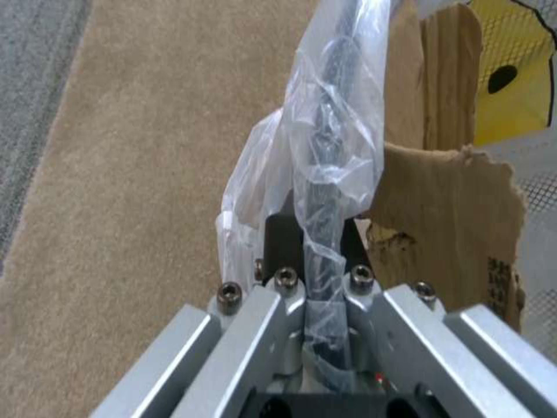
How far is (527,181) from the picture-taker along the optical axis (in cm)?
18.5

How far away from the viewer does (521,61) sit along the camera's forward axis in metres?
0.153

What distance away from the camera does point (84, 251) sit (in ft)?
1.133

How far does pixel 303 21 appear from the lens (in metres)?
0.526

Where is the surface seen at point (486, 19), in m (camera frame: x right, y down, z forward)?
(0.114, -0.079, 0.154)

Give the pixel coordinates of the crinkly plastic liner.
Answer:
[325, 157]

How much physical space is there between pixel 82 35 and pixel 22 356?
14.34 inches

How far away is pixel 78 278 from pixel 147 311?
9.0cm

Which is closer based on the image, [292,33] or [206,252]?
[206,252]

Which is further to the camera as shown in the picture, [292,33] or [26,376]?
[292,33]

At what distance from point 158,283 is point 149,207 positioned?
0.259 ft

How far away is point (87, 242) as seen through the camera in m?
0.349

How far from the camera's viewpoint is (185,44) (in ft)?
1.540

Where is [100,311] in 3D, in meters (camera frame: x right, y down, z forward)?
(-0.207, 0.087, 0.327)

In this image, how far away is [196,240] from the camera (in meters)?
0.368

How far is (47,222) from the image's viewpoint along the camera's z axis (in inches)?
13.83

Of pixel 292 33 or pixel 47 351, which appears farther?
pixel 292 33
